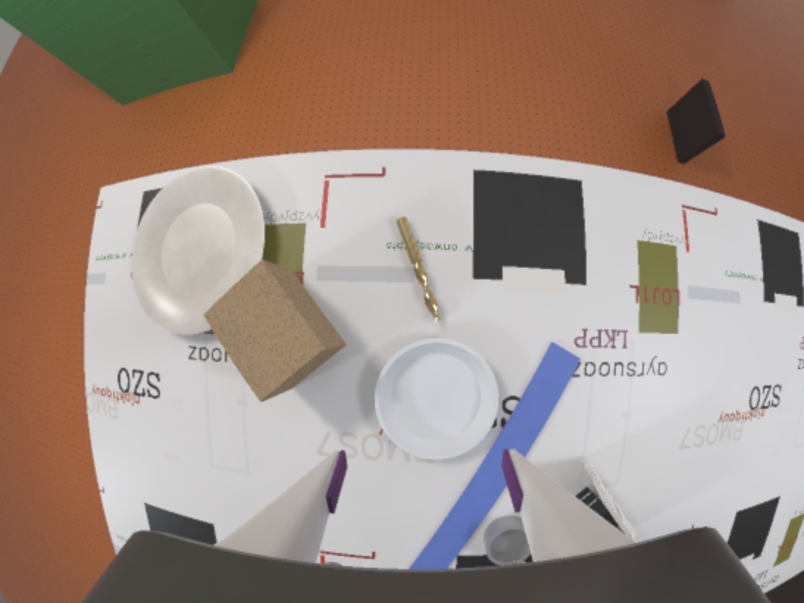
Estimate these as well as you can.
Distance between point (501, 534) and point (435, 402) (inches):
5.9
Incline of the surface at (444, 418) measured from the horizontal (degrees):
0
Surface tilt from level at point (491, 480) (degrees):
0
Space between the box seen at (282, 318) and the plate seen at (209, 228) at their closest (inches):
0.2
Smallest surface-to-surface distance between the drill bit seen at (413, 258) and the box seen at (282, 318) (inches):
3.0
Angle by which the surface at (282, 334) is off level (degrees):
0
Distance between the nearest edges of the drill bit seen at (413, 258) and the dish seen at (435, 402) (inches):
0.6
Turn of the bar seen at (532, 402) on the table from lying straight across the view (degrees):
61
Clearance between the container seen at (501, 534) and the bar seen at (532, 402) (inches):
0.3
